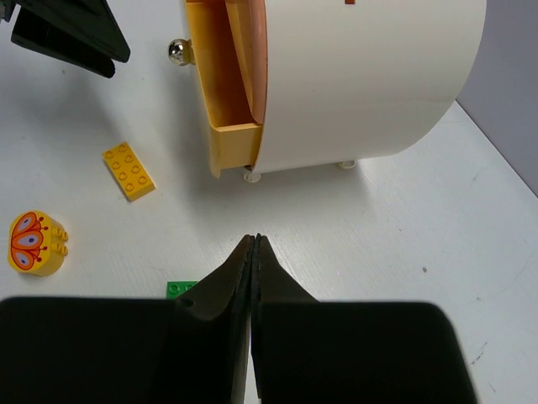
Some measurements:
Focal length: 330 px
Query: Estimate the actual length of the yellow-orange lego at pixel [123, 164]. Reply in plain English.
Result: It comes to about 6.7 centimeters.
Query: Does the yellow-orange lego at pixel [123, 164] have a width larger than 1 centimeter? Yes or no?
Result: Yes.
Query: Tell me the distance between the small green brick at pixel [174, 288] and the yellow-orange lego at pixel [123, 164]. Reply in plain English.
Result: Best guess: 15.5 centimeters.
